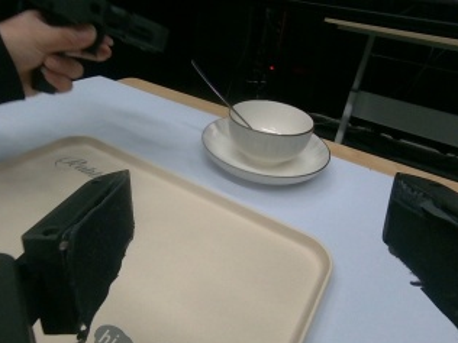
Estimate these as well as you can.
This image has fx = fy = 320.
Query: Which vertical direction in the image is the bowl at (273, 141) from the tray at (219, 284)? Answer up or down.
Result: Up
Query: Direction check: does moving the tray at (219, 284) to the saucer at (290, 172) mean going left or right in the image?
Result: Right
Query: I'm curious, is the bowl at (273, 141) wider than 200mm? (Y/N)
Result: N
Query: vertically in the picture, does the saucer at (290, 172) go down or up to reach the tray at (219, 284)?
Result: Down
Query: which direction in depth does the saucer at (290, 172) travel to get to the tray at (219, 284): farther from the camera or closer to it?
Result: Closer
